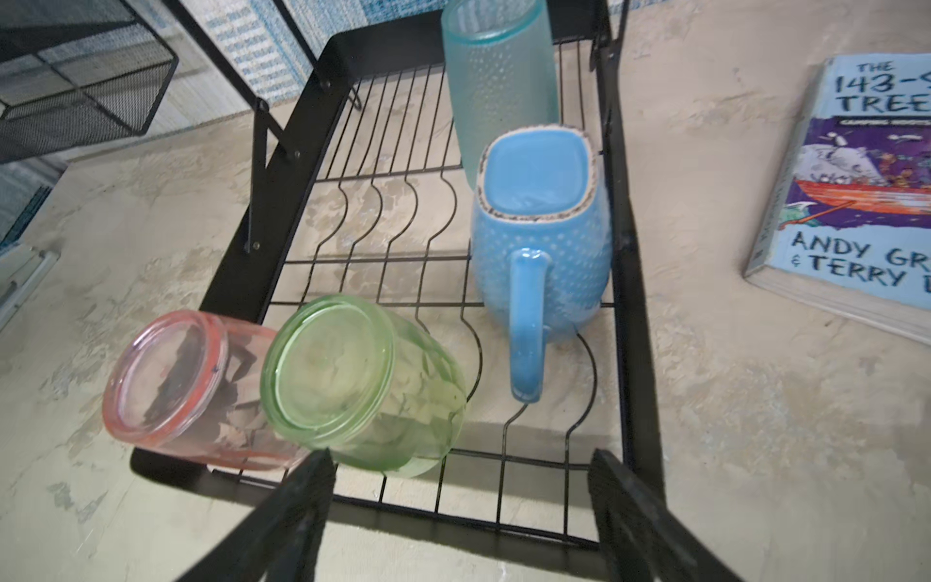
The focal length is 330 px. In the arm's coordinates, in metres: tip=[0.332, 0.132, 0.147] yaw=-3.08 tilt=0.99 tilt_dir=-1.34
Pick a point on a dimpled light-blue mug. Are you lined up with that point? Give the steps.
Dimpled light-blue mug: pixel (544, 262)
Where the gripper would land, going straight down: (511, 481)
Offset right in the picture ≈ 0.032 m
Offset up in the picture ≈ 0.075 m
Picture right, in the arm's axes = (cos(yaw), sin(yaw)) = (cos(-3.08), sin(-3.08)) = (-0.998, -0.062)
Picture up, in the arm's axes = (-sin(yaw), cos(yaw)) = (0.062, -0.998)
Move = offset right · picture right + offset up · picture up = 0.032 · (-0.998, -0.062) + 0.075 · (0.062, -0.998) = (-0.027, -0.077) m
New position = tip + move = (0.332, 0.132) + (-0.027, -0.077) = (0.305, 0.055) m
Length of the move = √((-0.027)² + (-0.077)²) = 0.082 m
Lined up (within 0.02 m)? 0.082 ≥ 0.02, so no
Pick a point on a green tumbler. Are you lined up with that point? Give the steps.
Green tumbler: pixel (353, 383)
Where the gripper would land, going straight down: (511, 481)
Offset right in the picture ≈ -0.054 m
Offset up in the picture ≈ 0.033 m
Picture right, in the arm's axes = (cos(yaw), sin(yaw)) = (cos(-3.08), sin(-3.08)) = (-0.998, -0.062)
Picture up, in the arm's axes = (-sin(yaw), cos(yaw)) = (0.062, -0.998)
Move = offset right · picture right + offset up · picture up = -0.054 · (-0.998, -0.062) + 0.033 · (0.062, -0.998) = (0.056, -0.030) m
New position = tip + move = (0.332, 0.132) + (0.056, -0.030) = (0.388, 0.102) m
Length of the move = √(0.056² + (-0.030)²) = 0.064 m
Lined up (within 0.02 m)? 0.064 ≥ 0.02, so no
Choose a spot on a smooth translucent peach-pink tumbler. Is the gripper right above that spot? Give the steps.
Smooth translucent peach-pink tumbler: pixel (166, 383)
Where the gripper would land, going straight down: (511, 481)
Offset right in the picture ≈ -0.156 m
Offset up in the picture ≈ 0.038 m
Picture right, in the arm's axes = (cos(yaw), sin(yaw)) = (cos(-3.08), sin(-3.08)) = (-0.998, -0.062)
Picture up, in the arm's axes = (-sin(yaw), cos(yaw)) = (0.062, -0.998)
Move = offset right · picture right + offset up · picture up = -0.156 · (-0.998, -0.062) + 0.038 · (0.062, -0.998) = (0.158, -0.028) m
New position = tip + move = (0.332, 0.132) + (0.158, -0.028) = (0.490, 0.104) m
Length of the move = √(0.158² + (-0.028)²) = 0.160 m
Lined up (within 0.02 m)? 0.160 ≥ 0.02, so no
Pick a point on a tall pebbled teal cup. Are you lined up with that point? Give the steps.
Tall pebbled teal cup: pixel (498, 85)
Where the gripper would land, going straight down: (511, 481)
Offset right in the picture ≈ 0.019 m, ignoring height (the point only appears left of the landing spot because of the viewpoint)
Offset up in the picture ≈ 0.189 m
Picture right, in the arm's axes = (cos(yaw), sin(yaw)) = (cos(-3.08), sin(-3.08)) = (-0.998, -0.062)
Picture up, in the arm's axes = (-sin(yaw), cos(yaw)) = (0.062, -0.998)
Move = offset right · picture right + offset up · picture up = 0.019 · (-0.998, -0.062) + 0.189 · (0.062, -0.998) = (-0.007, -0.190) m
New position = tip + move = (0.332, 0.132) + (-0.007, -0.190) = (0.325, -0.058) m
Length of the move = √((-0.007)² + (-0.190)²) = 0.190 m
Lined up (within 0.02 m)? 0.190 ≥ 0.02, so no
